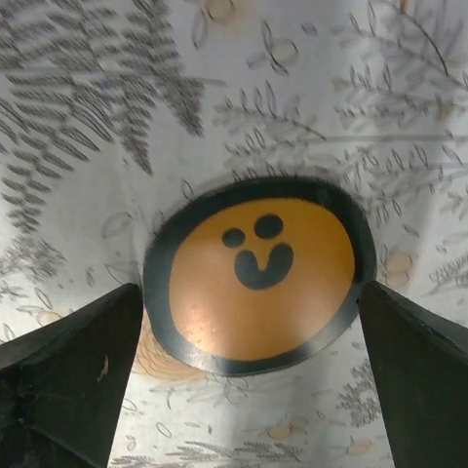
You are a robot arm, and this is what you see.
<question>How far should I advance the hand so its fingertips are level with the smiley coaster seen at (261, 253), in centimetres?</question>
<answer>0.6 cm</answer>
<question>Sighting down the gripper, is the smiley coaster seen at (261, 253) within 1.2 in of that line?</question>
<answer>Yes</answer>
